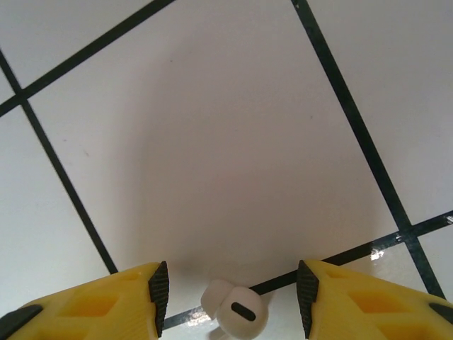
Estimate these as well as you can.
what correction lines the end effector up with the tiny white stemmed earbud? horizontal and vertical
I need it in centimeters.

Right: 0.1 cm and down: 1.3 cm.

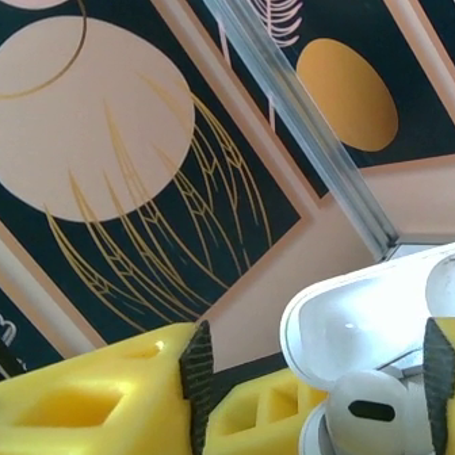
what correction lines the end effector up with the white earbud at 369,417? horizontal and vertical
I need it in centimeters.

Right: 1.0 cm and down: 1.9 cm.

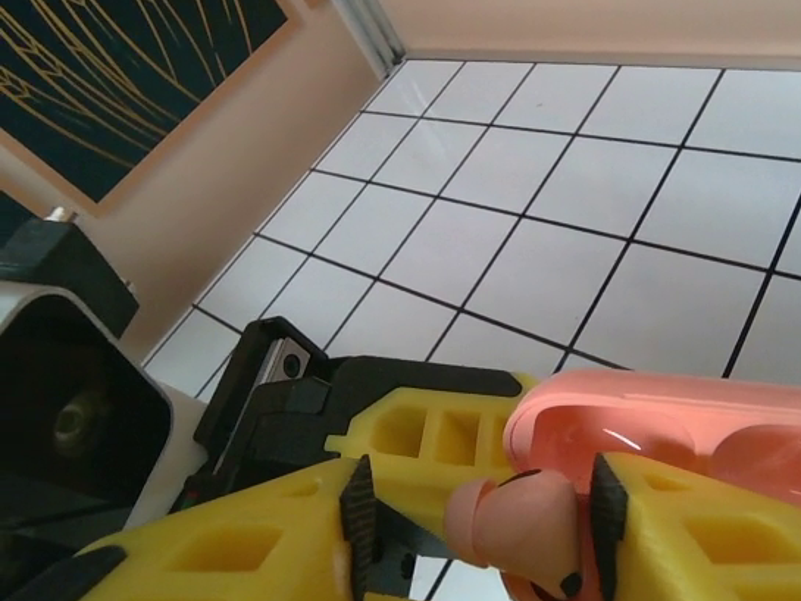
what correction lines the end effector up with the pink case at 720,451? horizontal and vertical
I need it in centimeters.

Right: 3.5 cm and up: 1.0 cm.

